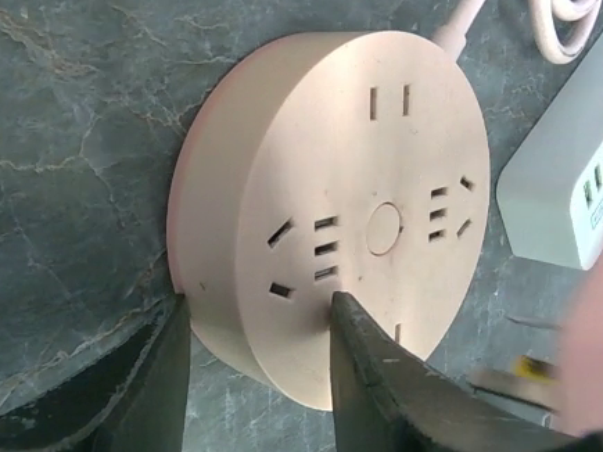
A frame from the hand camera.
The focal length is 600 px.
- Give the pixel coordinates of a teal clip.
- Teal clip not found.
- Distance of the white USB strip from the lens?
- Roughly 24.0 centimetres.
